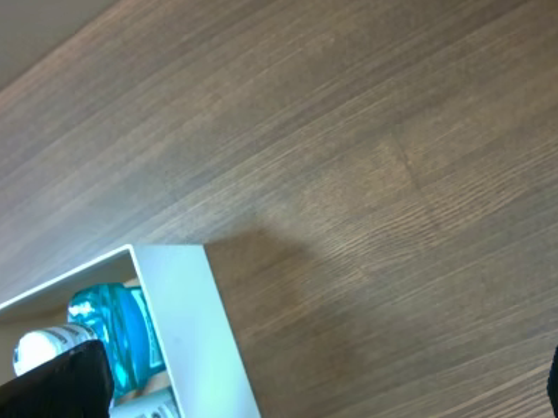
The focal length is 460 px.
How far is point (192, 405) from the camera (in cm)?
31.9
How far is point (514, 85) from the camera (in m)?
0.38
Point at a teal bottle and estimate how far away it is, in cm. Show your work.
Position in the image: (106, 308)
Opposite edges: (93, 285), (148, 377)
Size in pixels = sqrt((148 - 93)^2 + (377 - 285)^2) = 107 px
Physical size ≈ 7.3 cm
Distance = focal length * physical size / size in pixels = 460 * 7.3 / 107 = 31.4 cm
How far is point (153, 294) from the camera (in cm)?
32.9
